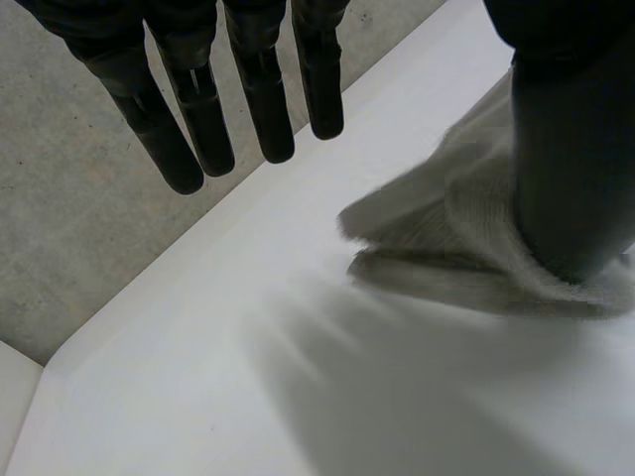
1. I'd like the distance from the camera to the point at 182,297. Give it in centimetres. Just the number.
42.1
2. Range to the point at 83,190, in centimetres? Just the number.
55.8
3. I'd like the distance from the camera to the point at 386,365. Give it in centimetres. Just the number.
18.9
